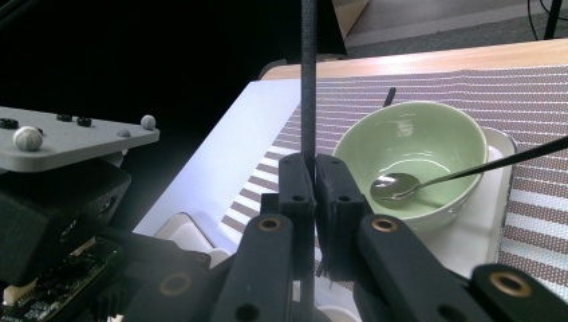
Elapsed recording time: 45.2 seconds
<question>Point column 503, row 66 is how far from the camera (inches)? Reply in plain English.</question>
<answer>13.2 inches.</answer>
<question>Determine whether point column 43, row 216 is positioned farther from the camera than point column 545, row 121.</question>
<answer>no</answer>
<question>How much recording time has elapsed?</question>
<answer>45.2 seconds</answer>
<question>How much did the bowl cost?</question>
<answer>Can't tell from the photo.</answer>
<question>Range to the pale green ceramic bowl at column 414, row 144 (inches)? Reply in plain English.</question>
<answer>Approximately 11.0 inches.</answer>
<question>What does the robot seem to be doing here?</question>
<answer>It seems to be handling tableware on a table, though the exact task isn't clear.</answer>
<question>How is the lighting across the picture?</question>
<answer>The tabletop is fairly well lit, while the upper left is almost completely black.</answer>
